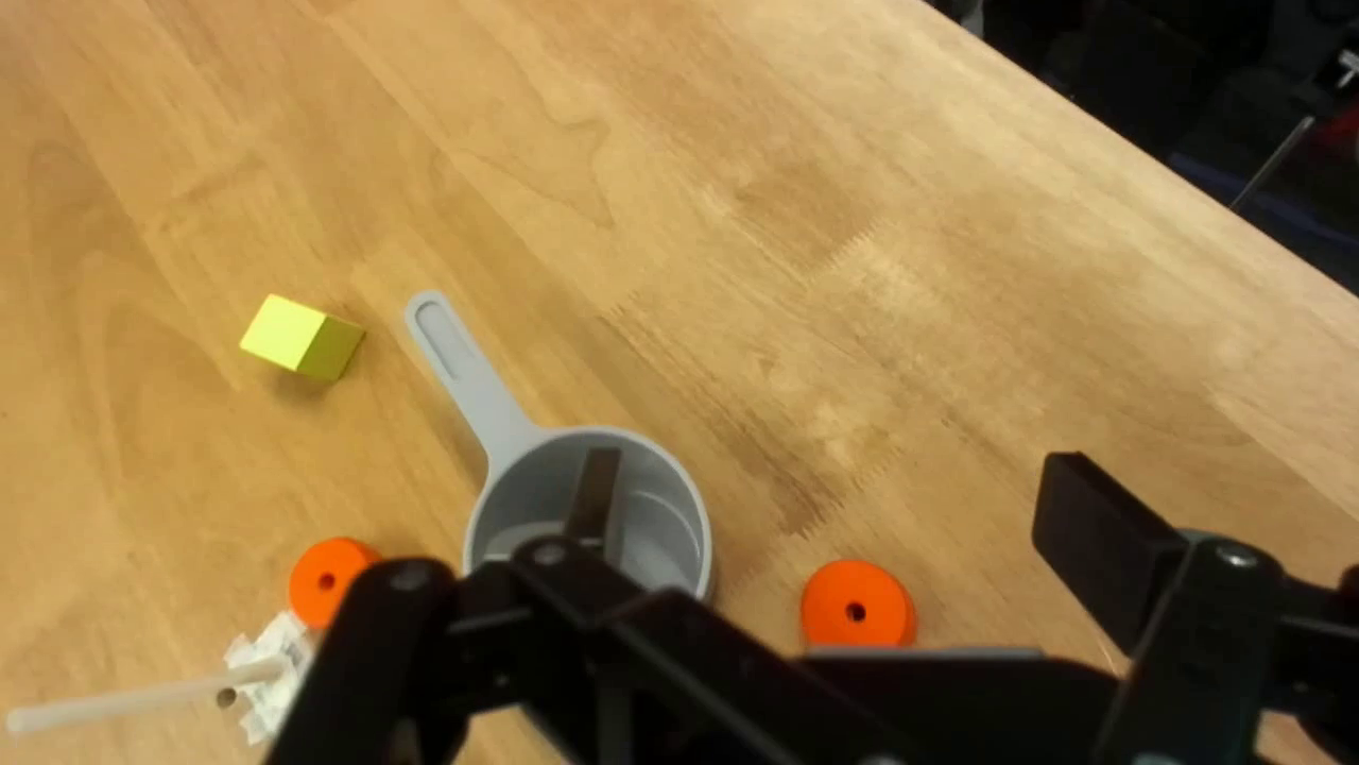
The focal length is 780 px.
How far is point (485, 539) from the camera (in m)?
0.28
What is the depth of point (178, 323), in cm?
39.6
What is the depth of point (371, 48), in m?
0.44
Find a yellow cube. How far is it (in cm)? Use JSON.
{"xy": [299, 338], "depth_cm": 34.5}
